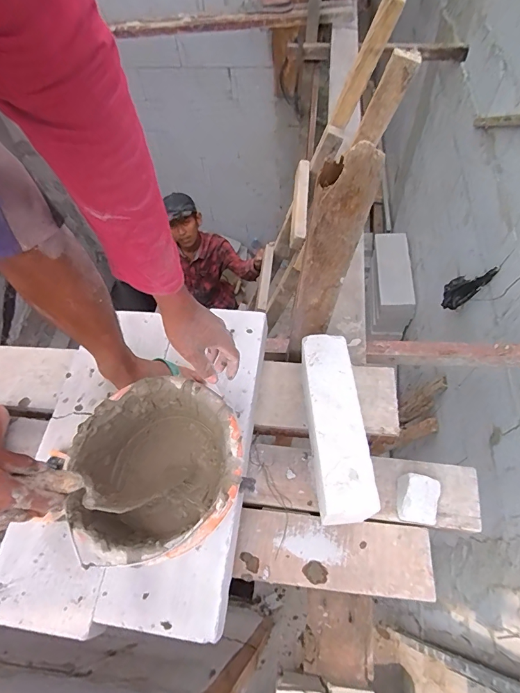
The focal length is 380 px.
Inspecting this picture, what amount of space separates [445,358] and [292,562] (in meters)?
0.620

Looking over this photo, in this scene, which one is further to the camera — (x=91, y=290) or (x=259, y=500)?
(x=259, y=500)

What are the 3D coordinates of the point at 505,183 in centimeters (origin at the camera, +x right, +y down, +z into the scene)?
(84.0, -55.6, 132.1)

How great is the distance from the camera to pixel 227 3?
2.026 m

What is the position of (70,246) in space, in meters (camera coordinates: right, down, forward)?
(-0.230, -0.121, 0.467)

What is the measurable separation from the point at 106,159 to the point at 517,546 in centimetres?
135.0

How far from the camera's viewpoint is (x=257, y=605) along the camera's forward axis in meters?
2.256

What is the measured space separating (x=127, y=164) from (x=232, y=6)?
232.1 centimetres

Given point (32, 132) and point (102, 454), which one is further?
point (102, 454)

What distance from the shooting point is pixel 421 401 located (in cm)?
185.5

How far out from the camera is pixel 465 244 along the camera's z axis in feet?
5.467

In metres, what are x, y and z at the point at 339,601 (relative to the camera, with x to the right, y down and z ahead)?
(0.145, 0.466, 0.696)

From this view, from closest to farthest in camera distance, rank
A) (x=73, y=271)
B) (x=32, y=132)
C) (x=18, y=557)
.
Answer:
(x=32, y=132)
(x=73, y=271)
(x=18, y=557)

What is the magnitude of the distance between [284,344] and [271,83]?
2164 mm

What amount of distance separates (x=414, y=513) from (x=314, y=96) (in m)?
1.973

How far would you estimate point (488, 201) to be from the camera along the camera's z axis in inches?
57.36

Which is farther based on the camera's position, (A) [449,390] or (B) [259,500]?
(A) [449,390]

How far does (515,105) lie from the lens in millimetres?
1289

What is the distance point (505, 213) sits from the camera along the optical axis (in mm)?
1329

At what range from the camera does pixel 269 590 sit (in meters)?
2.309

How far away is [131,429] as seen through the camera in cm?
63.7

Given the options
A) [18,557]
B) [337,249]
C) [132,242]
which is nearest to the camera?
[132,242]

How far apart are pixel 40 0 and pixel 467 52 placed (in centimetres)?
201.6
